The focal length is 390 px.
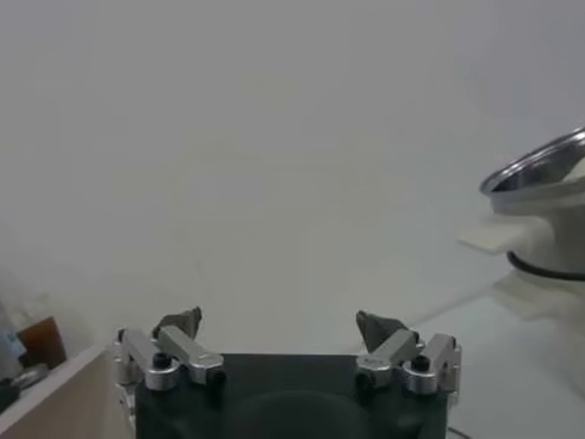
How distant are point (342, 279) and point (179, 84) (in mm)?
436

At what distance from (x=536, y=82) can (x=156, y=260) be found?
0.698m

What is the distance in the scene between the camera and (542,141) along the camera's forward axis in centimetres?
66.1

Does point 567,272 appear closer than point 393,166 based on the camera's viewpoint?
Yes

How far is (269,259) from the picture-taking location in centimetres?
68.2

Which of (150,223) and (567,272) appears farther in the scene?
(150,223)

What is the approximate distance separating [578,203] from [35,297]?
0.764 m

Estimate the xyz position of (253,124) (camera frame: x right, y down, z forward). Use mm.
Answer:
(-68, -160, 663)

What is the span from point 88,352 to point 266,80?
1.862 ft

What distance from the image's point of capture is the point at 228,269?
2.238ft

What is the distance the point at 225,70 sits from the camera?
656 millimetres

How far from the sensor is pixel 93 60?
2.137 ft

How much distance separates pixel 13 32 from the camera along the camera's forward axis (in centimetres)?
64.6

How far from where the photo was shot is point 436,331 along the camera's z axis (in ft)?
2.092

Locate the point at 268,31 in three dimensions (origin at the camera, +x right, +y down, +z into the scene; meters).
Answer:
(-0.041, -0.314, 0.654)

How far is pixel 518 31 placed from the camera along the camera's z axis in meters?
0.652

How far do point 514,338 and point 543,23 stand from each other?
1.621 ft

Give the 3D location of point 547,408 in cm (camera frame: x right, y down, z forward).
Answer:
(24.8, 18.5, 39.7)

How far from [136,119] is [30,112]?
7.60 inches

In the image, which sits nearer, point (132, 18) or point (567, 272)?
point (567, 272)

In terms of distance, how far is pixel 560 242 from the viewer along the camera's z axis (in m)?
0.300
